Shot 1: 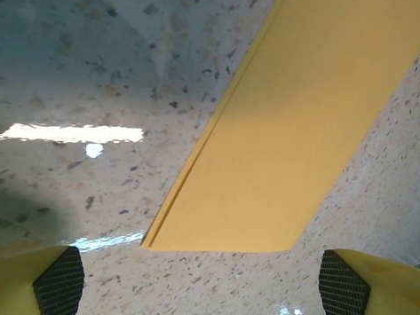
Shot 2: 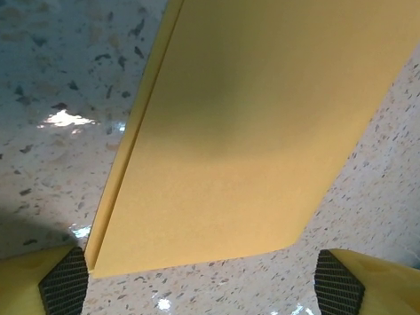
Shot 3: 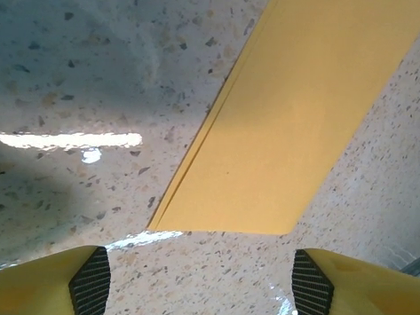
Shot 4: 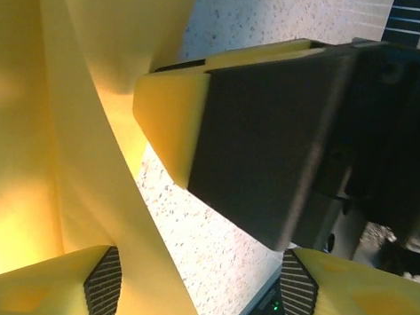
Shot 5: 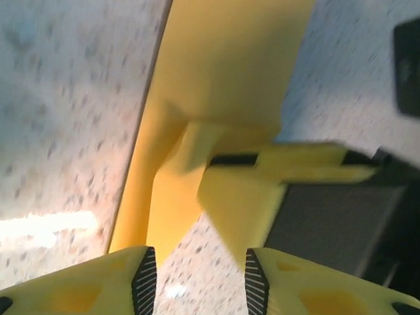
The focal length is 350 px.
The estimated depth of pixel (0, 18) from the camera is 87 millimetres.
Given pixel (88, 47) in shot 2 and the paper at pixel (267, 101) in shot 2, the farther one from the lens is the paper at pixel (267, 101) in shot 2.
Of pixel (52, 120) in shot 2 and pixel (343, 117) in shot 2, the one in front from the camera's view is pixel (52, 120) in shot 2.
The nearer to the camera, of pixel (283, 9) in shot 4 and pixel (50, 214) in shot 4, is pixel (50, 214) in shot 4.
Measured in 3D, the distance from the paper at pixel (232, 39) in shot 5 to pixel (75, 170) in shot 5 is 87 millimetres.
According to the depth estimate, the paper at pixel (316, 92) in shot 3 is 138 millimetres from the camera.
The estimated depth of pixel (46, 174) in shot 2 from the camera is 74 millimetres.
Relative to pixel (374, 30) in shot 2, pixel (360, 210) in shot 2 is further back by 89 millimetres.
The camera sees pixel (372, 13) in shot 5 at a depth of 245 millimetres.
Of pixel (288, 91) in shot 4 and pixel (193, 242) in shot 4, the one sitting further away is pixel (193, 242) in shot 4.
